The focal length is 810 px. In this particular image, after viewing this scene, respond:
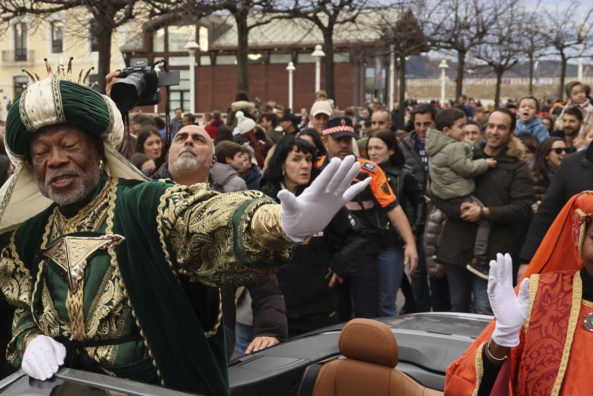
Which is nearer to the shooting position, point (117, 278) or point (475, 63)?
point (117, 278)

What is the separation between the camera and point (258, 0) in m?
17.3

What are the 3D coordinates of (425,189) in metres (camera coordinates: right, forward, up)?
(1.21, 7.53, 0.08)

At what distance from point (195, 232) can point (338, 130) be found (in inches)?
148

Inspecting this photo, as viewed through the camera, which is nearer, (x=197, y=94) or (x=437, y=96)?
(x=197, y=94)

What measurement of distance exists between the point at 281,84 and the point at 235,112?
29.6 meters

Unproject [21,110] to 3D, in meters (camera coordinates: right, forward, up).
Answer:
(-0.86, 2.54, 0.27)

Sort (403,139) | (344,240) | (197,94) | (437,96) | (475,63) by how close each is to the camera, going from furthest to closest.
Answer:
(437,96) → (197,94) → (475,63) → (403,139) → (344,240)

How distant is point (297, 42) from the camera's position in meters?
38.4

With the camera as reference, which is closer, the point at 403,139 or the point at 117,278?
the point at 117,278

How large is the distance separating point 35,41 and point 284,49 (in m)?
15.2

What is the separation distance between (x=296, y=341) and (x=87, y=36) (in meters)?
16.9

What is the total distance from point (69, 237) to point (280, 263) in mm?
793

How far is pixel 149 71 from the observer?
3.45 metres

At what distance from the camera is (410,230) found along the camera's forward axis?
5.33 metres

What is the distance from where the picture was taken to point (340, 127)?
6.00 meters

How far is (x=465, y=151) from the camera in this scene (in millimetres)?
5958

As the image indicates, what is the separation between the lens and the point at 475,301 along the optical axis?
5.91m

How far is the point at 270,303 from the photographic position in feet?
13.5

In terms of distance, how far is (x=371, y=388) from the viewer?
10.4ft

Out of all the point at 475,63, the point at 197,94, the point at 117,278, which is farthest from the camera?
the point at 197,94

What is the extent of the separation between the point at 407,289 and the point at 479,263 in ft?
3.72

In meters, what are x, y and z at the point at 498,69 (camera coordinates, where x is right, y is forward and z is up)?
(6.65, 26.45, 4.22)
